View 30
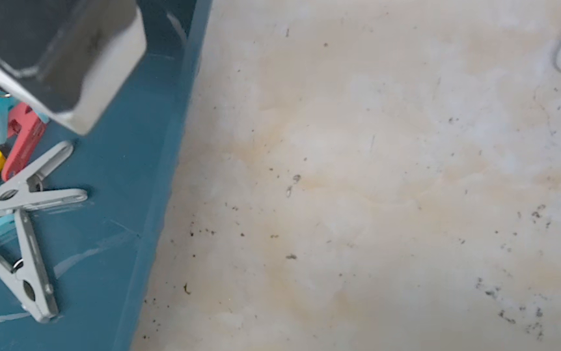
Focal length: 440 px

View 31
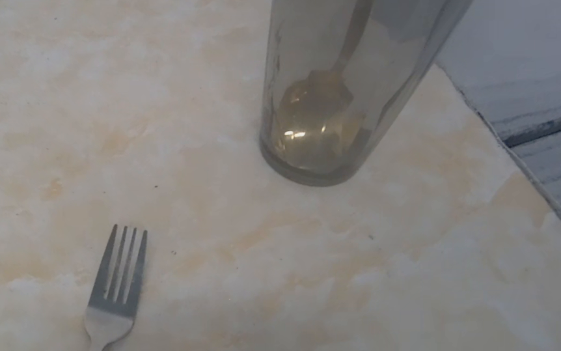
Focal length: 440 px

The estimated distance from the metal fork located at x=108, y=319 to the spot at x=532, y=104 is 30.2cm.
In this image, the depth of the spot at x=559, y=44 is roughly 33.6cm.
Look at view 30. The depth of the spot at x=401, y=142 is 23.0cm.
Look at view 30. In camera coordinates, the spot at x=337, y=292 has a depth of 21.1cm.
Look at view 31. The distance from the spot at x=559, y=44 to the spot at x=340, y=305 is 22.1cm.
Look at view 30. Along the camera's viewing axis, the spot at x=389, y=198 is 22.3cm out.
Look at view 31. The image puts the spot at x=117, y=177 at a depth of 23.3cm.
